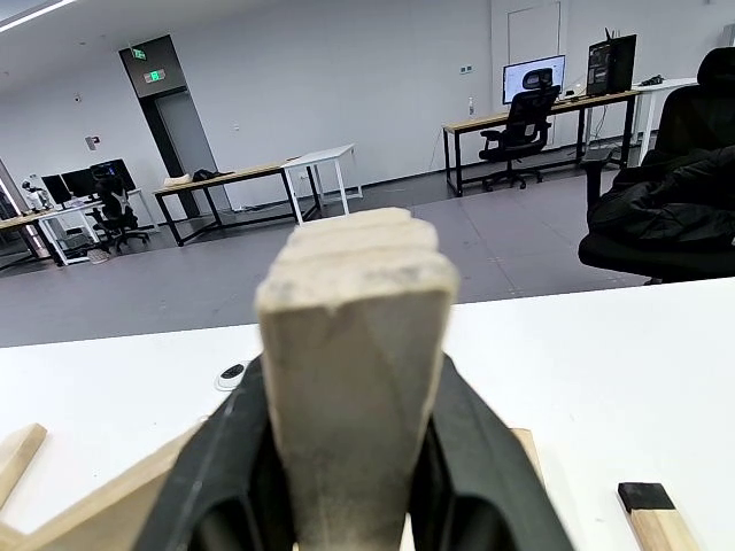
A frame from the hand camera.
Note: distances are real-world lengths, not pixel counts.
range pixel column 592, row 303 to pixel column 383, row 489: 38.6cm
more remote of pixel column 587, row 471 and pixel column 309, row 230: Pixel column 587, row 471
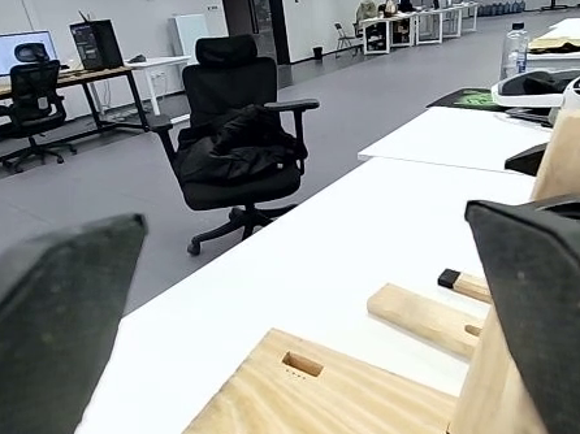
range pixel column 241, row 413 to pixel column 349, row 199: 42.9cm
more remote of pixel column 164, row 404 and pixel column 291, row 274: Pixel column 291, row 274
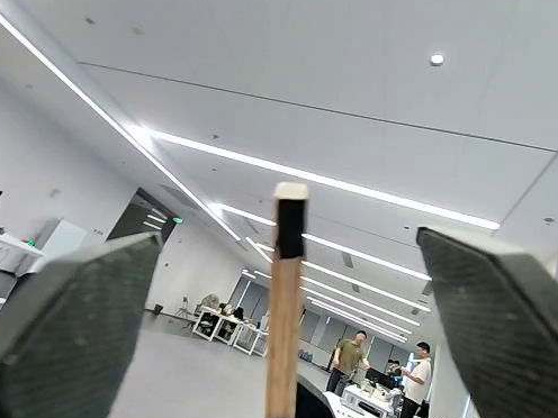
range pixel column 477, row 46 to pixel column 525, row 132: 67.3cm
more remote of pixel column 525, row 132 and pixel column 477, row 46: Pixel column 525, row 132
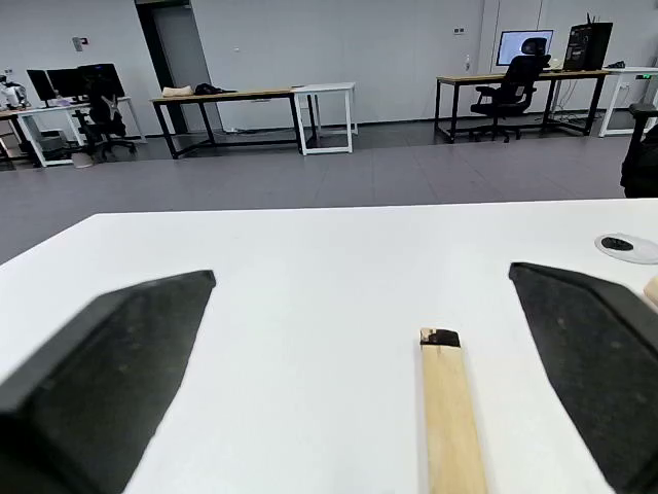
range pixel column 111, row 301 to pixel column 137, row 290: 0.5cm
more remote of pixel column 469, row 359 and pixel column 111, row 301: Pixel column 469, row 359
